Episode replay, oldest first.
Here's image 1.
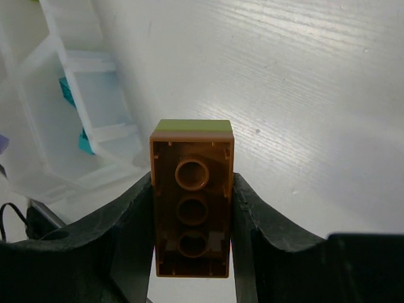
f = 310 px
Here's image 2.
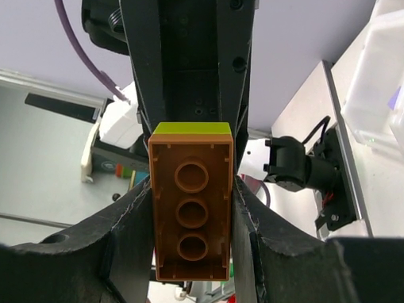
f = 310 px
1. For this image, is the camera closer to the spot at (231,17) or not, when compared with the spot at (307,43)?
Yes
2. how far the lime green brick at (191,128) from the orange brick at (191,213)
0.035 m
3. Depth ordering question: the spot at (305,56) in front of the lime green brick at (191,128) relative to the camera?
No
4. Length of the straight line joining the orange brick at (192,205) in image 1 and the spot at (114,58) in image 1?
0.341 m
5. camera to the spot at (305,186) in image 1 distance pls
0.305 m
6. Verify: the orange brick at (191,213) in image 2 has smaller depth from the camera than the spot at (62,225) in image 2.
Yes
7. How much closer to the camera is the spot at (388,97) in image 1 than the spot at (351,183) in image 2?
0.290 m
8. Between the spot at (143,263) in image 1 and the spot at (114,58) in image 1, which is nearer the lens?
The spot at (143,263) in image 1
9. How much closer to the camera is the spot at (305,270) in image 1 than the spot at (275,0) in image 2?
0.583 m
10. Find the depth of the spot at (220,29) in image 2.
0.163 m
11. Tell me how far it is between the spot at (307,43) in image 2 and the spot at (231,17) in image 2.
0.616 m
